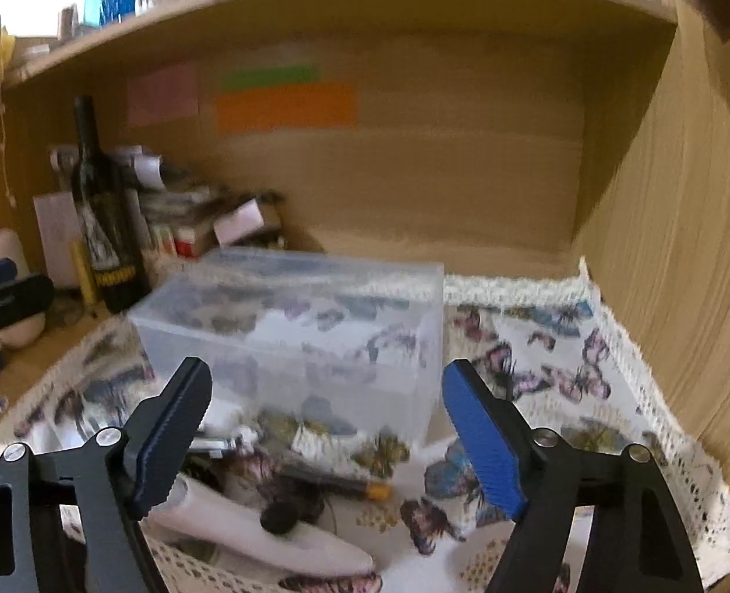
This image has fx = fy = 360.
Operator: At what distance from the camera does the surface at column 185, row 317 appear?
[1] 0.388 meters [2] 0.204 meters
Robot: [1] 0.388 meters
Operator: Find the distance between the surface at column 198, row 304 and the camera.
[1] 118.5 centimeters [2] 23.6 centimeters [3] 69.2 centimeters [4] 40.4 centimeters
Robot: [4] 40.4 centimeters
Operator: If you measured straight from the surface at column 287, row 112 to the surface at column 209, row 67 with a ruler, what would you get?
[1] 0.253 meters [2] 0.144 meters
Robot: [2] 0.144 meters
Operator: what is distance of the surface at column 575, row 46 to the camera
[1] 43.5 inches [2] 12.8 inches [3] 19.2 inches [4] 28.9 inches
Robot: [2] 12.8 inches
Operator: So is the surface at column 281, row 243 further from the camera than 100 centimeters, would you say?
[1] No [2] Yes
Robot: [1] No
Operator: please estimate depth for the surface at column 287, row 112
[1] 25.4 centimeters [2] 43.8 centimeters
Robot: [2] 43.8 centimeters
